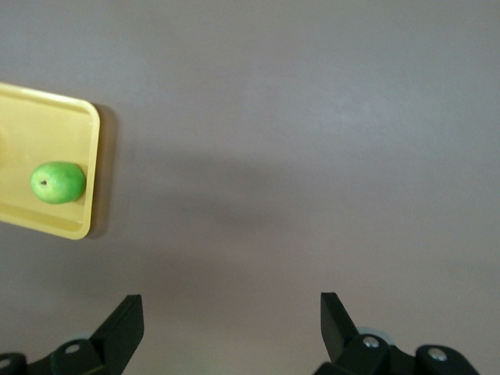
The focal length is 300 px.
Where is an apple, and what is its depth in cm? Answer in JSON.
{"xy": [58, 182], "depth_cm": 52.8}
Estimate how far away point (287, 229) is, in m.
0.54
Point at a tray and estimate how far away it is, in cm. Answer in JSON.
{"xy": [47, 223], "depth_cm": 59.1}
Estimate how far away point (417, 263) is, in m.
0.51
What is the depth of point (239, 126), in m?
0.52
